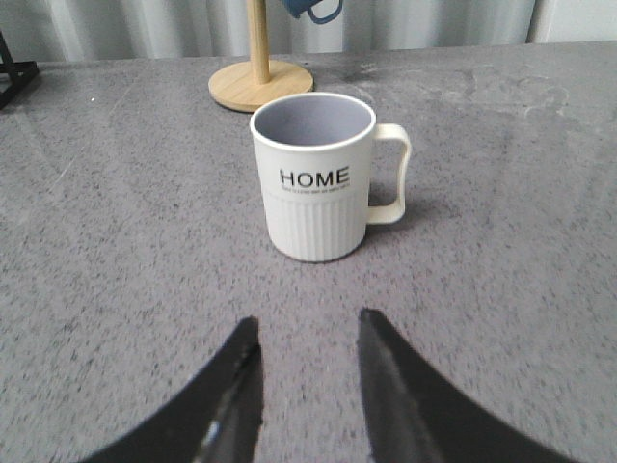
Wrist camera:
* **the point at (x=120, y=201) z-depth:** 0.413 m
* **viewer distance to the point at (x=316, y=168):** 0.290 m
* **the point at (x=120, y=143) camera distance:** 0.495 m
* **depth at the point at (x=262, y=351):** 0.280 m
